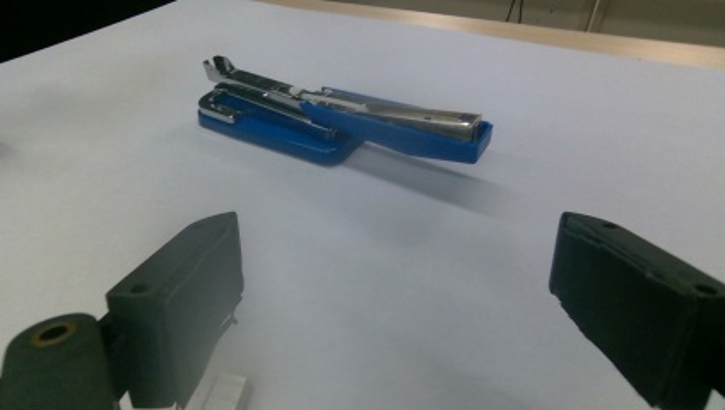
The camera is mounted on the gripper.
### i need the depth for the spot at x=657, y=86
26.7 centimeters

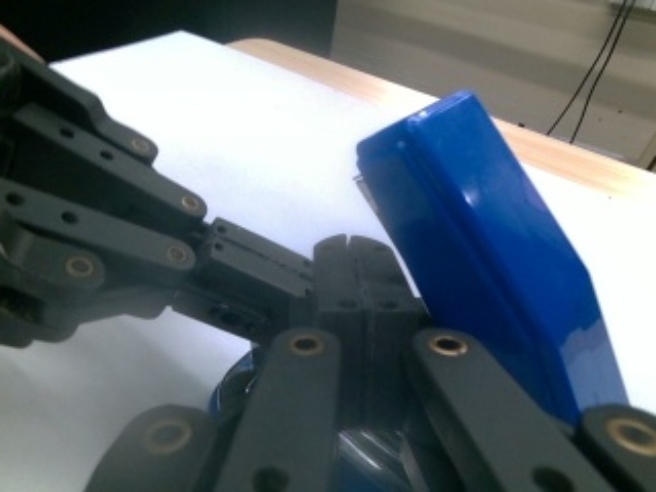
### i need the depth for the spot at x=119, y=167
10.9 centimeters

